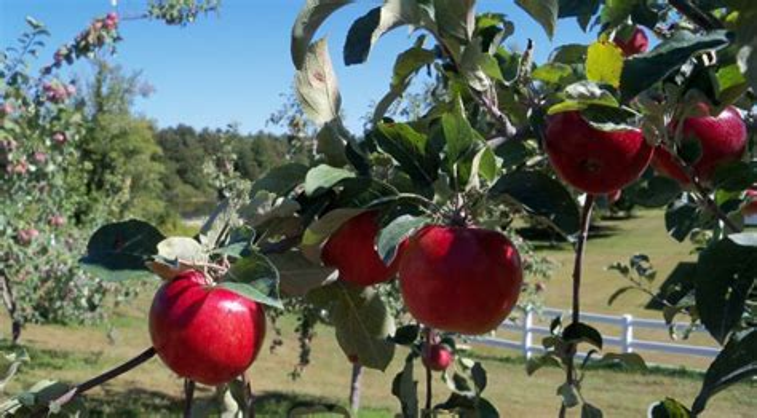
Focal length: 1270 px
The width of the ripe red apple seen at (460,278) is 3.0 inches.
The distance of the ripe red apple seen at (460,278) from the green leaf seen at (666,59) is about 8.8 inches.
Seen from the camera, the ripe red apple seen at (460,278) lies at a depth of 35.9 inches.
